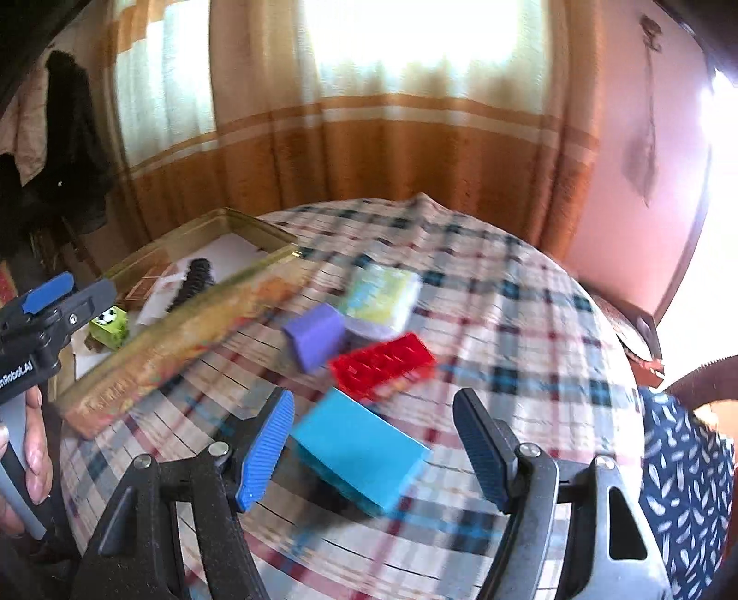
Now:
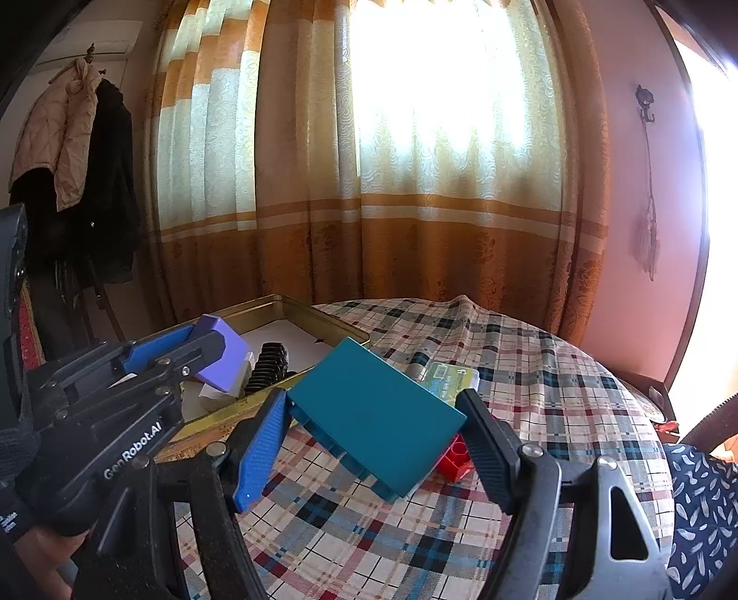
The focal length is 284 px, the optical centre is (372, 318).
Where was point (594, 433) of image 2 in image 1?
[554, 362]
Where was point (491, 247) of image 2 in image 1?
[465, 147]
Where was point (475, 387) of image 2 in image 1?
[411, 292]
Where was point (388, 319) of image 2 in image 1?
[338, 220]
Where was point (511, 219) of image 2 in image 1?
[487, 119]
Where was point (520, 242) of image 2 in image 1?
[497, 144]
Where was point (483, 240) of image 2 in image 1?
[456, 140]
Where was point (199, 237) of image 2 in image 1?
[167, 166]
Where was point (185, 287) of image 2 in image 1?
[160, 217]
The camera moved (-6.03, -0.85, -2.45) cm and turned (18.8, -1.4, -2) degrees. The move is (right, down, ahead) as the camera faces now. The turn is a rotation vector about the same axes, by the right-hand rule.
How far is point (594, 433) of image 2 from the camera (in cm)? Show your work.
Same point in image 1: (554, 362)
Lens distortion: too large to triangulate
Depth ≈ 18.6 cm
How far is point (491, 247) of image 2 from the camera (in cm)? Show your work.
Same point in image 1: (465, 147)
Lens distortion: too large to triangulate
Depth ≈ 60.7 cm
